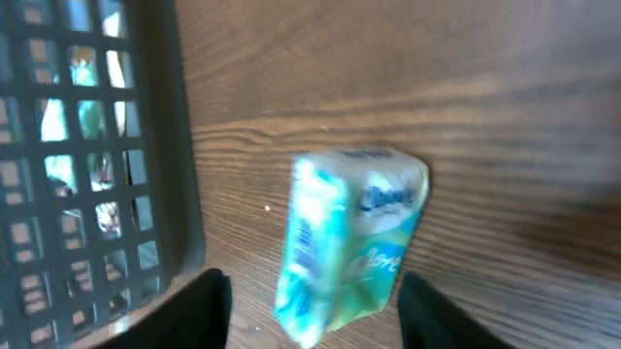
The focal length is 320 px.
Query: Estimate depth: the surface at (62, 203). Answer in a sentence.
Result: The surface at (62, 203) appears at a camera distance of 20.4cm.
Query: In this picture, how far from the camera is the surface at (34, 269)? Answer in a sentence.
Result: Looking through the camera, the surface at (34, 269) is about 19.3cm away.
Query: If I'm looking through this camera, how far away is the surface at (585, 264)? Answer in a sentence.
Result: The surface at (585, 264) has a depth from the camera of 9.6cm.
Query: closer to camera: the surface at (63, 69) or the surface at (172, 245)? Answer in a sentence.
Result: Measured from the camera, the closer of the surface at (63, 69) and the surface at (172, 245) is the surface at (63, 69).
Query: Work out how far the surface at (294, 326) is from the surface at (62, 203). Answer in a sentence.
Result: Between the surface at (294, 326) and the surface at (62, 203), the distance is 18.1cm.
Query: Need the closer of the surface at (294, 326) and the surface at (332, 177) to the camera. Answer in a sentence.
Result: Of the surface at (294, 326) and the surface at (332, 177), the camera is closer to the surface at (332, 177).
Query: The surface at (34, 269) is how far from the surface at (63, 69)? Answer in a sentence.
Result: Going straight from the surface at (63, 69) to the surface at (34, 269) covers 13.0cm.
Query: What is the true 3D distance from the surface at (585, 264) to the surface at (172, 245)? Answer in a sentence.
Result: The real-world distance between the surface at (585, 264) and the surface at (172, 245) is approximately 26.3cm.
